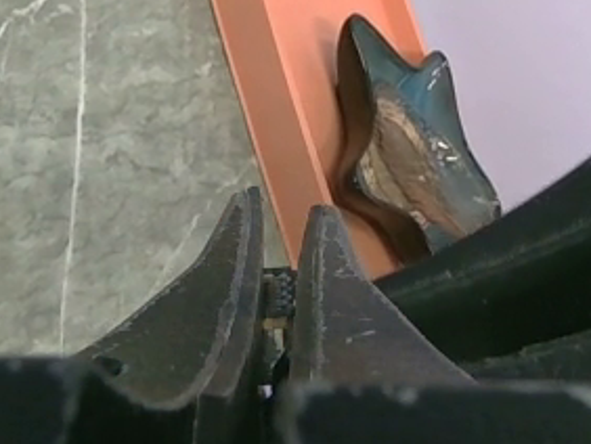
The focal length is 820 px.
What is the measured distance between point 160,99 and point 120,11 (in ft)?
0.18

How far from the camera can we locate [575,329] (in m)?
0.17

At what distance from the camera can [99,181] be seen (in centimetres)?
41.8

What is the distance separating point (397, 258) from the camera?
0.60 meters

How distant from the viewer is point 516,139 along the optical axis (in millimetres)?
758

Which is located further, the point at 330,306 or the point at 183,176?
the point at 183,176

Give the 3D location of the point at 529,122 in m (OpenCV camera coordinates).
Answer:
(0.217, -0.092, 0.749)

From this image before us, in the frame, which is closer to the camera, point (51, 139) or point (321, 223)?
point (321, 223)

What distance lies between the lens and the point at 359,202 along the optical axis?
52.8 centimetres

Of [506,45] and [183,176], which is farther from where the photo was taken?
[506,45]

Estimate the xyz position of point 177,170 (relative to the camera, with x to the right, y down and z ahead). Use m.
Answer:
(-0.066, -0.030, 0.466)

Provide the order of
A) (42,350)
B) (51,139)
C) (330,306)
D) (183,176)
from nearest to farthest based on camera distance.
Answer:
(330,306) → (42,350) → (51,139) → (183,176)

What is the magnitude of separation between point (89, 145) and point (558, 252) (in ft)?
1.00

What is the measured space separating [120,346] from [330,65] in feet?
1.74

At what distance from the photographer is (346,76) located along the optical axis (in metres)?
0.57

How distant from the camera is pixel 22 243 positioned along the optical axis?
1.228 feet

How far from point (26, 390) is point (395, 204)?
511 millimetres

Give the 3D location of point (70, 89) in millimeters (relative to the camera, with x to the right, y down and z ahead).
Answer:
(-115, -68, 418)

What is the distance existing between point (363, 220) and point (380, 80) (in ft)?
0.33

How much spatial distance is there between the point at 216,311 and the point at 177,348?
0.46 inches

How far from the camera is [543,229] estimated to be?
162 mm

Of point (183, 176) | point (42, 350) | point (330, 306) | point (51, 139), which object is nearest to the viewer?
point (330, 306)

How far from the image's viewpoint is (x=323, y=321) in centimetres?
9.2
